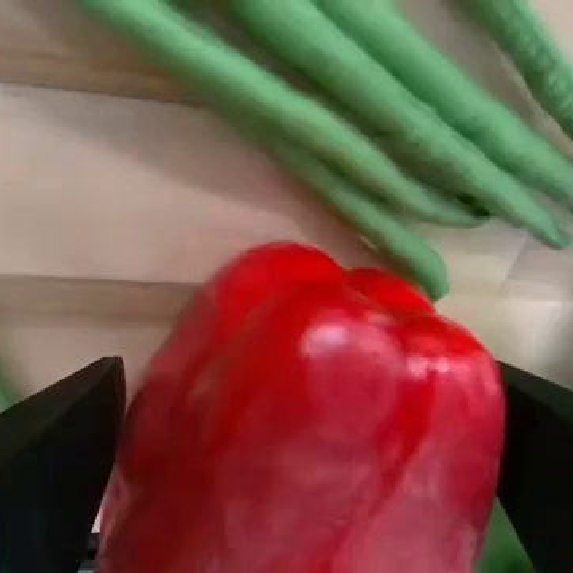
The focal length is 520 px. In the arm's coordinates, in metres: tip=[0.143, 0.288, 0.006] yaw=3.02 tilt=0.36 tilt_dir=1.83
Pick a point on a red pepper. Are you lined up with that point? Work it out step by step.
Red pepper: pixel (312, 422)
Where the gripper would land: (301, 373)
Offset right in the picture ≈ -0.005 m (measured parallel to the ground, though from here the point appears right of the landing spot)
Offset up in the picture ≈ 0.023 m (measured parallel to the ground, though from here the point appears below the landing spot)
Picture right, in the arm's axes = (cos(yaw), sin(yaw)) = (cos(3.02), sin(3.02)) = (-0.993, 0.121)
Picture up, in the arm's axes = (-sin(yaw), cos(yaw)) = (-0.121, -0.993)
Move = offset right × picture right + offset up × picture up = -0.005 × (-0.993, 0.121) + 0.023 × (-0.121, -0.993) = (0.002, -0.023) m
Goal = tip + move = (0.143, 0.288) + (0.002, -0.023) = (0.145, 0.265) m
Length of the move = √(0.002² + (-0.023)²) = 0.023 m
Lined up (within 0.02 m)? 0.023 ≥ 0.02, so no
